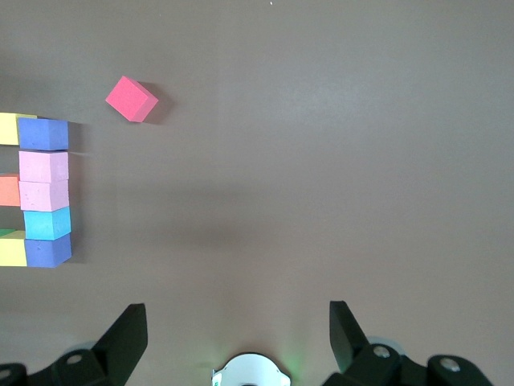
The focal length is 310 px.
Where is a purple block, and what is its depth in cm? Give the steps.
Location: (45, 253)
Edges: (47, 240), (51, 267)
Size in the image = sqrt((51 - 47)**2 + (267 - 240)**2) = 27 px
Real size ~ 5.7 cm
Depth = focal length * real size / size in the image = 310 * 5.7 / 27 = 65.4 cm
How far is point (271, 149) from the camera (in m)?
0.656
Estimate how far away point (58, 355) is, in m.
0.760
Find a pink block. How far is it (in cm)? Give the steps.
Location: (132, 100)
Edges: (120, 114), (142, 86)
Size in the image = sqrt((142 - 120)**2 + (114 - 86)**2) = 36 px
Real size ~ 6.7 cm
Depth = focal length * real size / size in the image = 310 * 6.7 / 36 = 57.7 cm
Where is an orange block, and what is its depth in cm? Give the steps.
Location: (10, 188)
Edges: (10, 174), (10, 205)
Size in the image = 205 - 174 = 31 px
Real size ~ 6.4 cm
Depth = focal length * real size / size in the image = 310 * 6.4 / 31 = 64.0 cm
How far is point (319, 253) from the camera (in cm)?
69.7
